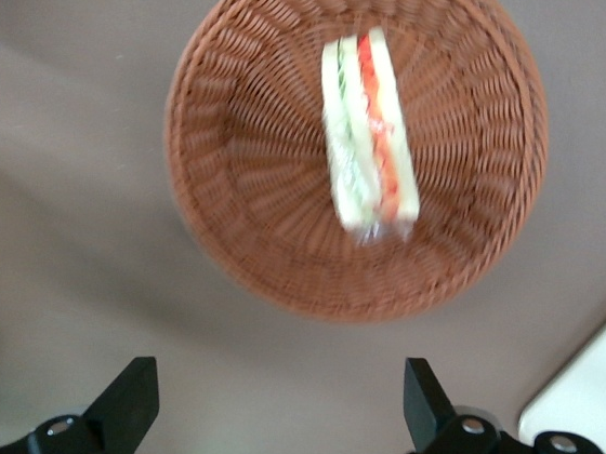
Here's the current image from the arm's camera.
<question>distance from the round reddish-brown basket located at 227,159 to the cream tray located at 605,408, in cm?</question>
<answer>47.1 cm</answer>
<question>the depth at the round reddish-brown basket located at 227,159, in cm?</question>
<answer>38.3 cm</answer>
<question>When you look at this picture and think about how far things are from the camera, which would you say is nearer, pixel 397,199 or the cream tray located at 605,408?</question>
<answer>Pixel 397,199</answer>
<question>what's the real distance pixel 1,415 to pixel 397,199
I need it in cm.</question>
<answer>60.8 cm</answer>
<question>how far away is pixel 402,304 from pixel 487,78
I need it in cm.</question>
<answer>19.8 cm</answer>
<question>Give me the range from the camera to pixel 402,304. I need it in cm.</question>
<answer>37.1 cm</answer>
